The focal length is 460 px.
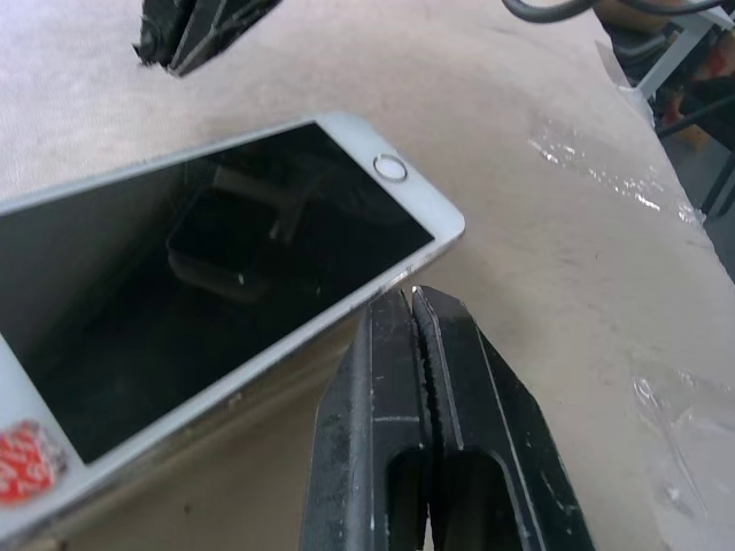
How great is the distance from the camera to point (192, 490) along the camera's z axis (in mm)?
81

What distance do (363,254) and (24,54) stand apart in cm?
11.9

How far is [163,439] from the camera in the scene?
0.073 m

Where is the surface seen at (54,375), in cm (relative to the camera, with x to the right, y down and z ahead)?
(-5.1, 1.6, 7.3)

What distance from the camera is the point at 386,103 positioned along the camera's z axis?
7.05 inches

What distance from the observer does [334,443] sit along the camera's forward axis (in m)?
0.060

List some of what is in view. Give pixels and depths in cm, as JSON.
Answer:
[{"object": "red sticker", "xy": [26, 459], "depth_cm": 6.5}]

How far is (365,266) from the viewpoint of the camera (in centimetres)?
10.8

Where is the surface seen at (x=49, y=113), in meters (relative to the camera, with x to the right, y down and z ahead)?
(-0.087, -0.045, 0.122)

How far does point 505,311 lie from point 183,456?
0.090m

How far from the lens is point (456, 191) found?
158mm

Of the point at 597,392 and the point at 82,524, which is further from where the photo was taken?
the point at 597,392

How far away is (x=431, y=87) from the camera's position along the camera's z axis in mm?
200

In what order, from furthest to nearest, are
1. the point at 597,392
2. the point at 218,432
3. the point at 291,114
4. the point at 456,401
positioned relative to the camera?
the point at 291,114
the point at 597,392
the point at 218,432
the point at 456,401

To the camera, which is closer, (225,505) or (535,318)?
(225,505)

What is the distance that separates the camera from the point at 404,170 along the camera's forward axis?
132 mm

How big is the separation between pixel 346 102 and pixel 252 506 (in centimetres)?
14.0
